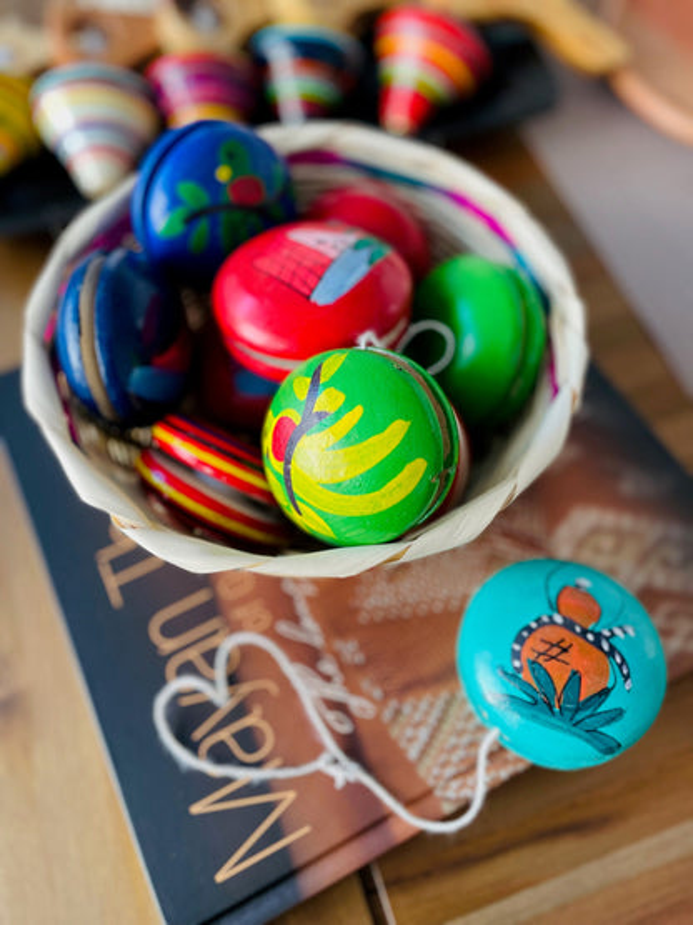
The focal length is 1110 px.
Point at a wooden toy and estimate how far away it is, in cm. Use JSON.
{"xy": [560, 664], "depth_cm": 28.8}
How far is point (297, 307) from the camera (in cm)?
32.1
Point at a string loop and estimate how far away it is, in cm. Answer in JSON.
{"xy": [330, 749], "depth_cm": 32.6}
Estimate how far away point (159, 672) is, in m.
0.340
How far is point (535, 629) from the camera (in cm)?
29.3
